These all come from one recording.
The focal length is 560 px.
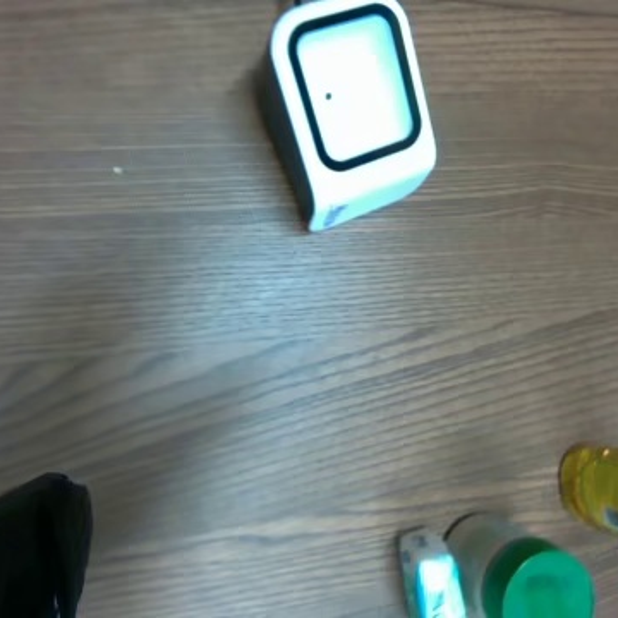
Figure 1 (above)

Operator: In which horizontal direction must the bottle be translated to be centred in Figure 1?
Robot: left
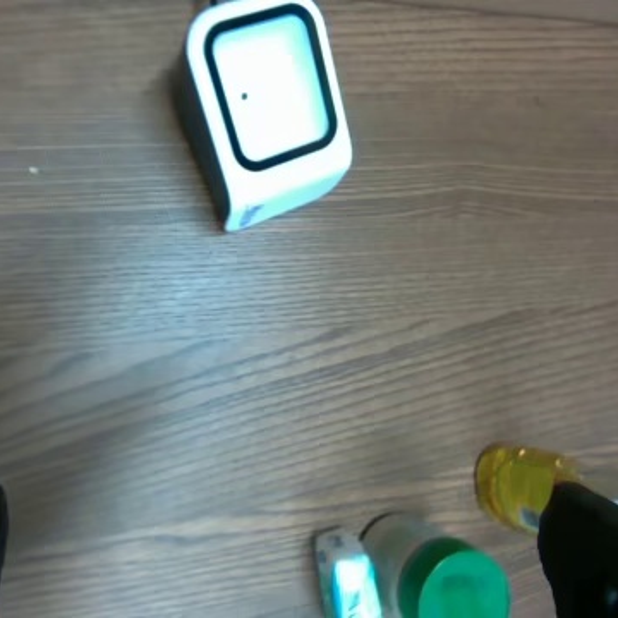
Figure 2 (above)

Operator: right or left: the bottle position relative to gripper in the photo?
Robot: right
